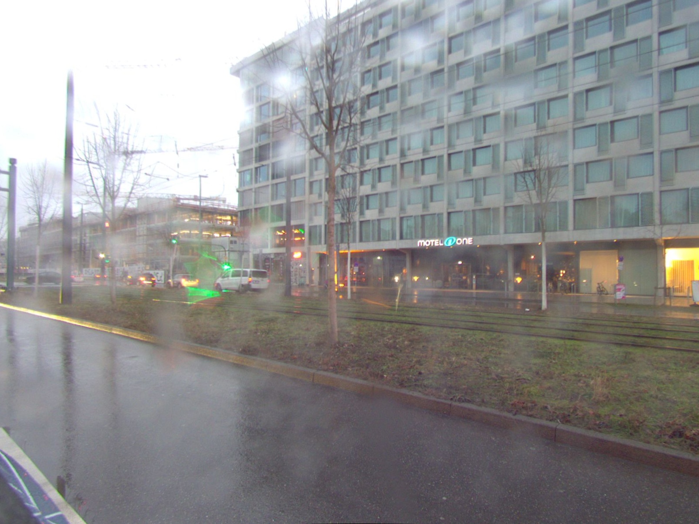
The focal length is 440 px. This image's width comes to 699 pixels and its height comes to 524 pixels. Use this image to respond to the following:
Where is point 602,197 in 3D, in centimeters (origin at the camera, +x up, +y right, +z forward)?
(482, 1951, 3292)

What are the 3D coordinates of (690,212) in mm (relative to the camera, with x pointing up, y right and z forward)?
(3350, 23410, 29148)

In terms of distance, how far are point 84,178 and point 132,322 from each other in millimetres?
5146

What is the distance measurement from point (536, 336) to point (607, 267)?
22.3 m

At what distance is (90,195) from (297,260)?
4678 centimetres

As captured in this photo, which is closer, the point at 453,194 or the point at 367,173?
the point at 367,173

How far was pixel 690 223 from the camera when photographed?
28986 millimetres

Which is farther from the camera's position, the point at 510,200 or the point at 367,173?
the point at 510,200

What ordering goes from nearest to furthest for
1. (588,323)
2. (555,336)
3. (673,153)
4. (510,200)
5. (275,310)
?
(555,336)
(588,323)
(275,310)
(673,153)
(510,200)

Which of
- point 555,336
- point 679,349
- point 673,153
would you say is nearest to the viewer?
point 679,349

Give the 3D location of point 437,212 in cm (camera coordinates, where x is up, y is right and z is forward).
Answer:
(473, 872, 4279)

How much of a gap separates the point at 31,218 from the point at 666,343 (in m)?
25.1

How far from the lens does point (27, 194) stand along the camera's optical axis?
21371 millimetres

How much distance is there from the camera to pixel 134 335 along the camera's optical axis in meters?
9.47

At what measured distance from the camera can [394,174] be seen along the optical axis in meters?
46.7

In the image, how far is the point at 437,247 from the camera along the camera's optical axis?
1676 inches

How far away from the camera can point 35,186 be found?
21016mm

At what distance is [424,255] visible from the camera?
46414mm

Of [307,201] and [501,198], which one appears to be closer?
[501,198]

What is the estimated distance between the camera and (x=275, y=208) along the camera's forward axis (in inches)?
2527

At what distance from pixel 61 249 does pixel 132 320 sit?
28.2 ft

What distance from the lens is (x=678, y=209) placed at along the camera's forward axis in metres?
29.9

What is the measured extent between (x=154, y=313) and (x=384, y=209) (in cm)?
3467
